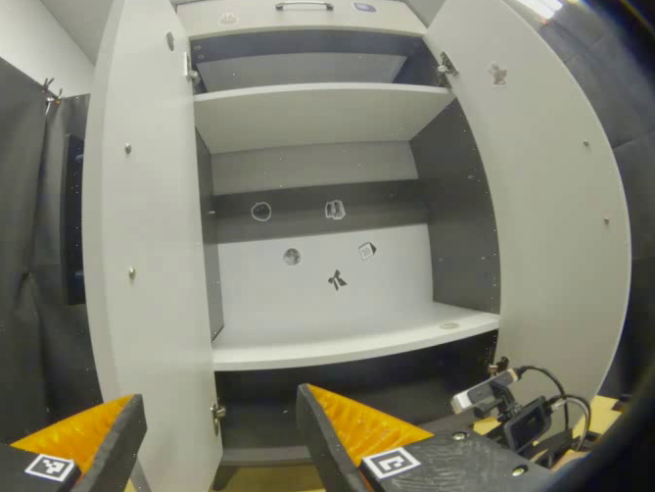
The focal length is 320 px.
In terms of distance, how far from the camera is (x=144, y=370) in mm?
168

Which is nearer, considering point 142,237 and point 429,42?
point 142,237

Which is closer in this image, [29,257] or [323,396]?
[323,396]

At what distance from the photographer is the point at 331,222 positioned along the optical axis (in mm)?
734

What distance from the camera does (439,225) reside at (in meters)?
0.711

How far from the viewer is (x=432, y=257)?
29.69 inches

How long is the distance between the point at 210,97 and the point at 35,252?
2.906 feet

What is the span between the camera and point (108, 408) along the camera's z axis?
10.1 cm

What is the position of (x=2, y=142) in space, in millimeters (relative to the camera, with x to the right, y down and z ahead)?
(-1030, -412, 555)

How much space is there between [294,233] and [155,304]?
51.7cm

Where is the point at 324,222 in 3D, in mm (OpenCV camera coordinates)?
(-6, -60, 730)

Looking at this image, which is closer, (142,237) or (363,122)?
(142,237)

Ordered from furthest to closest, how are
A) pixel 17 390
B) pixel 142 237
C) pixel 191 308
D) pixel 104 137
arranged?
1. pixel 17 390
2. pixel 191 308
3. pixel 142 237
4. pixel 104 137

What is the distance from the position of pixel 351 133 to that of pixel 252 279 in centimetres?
44.2

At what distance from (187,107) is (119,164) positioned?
0.271m

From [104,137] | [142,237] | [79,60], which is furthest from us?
[79,60]

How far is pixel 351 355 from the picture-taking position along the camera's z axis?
1.349 feet

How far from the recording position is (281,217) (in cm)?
70.6

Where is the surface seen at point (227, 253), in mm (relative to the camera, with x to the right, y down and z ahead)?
(-222, 19, 672)

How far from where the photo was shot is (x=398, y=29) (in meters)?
0.509

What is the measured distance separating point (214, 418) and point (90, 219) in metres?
0.357

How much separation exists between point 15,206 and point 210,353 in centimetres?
93.8

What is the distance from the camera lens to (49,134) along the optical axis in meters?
0.782
